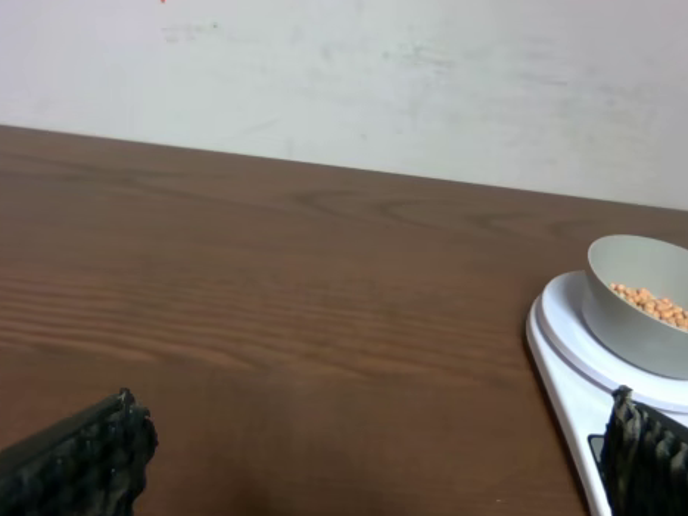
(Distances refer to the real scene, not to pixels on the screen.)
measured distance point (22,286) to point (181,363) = 0.143 m
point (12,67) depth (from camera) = 0.564 m
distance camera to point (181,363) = 0.315 m
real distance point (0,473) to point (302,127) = 0.550 m
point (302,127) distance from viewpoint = 0.586 m
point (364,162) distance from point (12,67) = 0.411 m
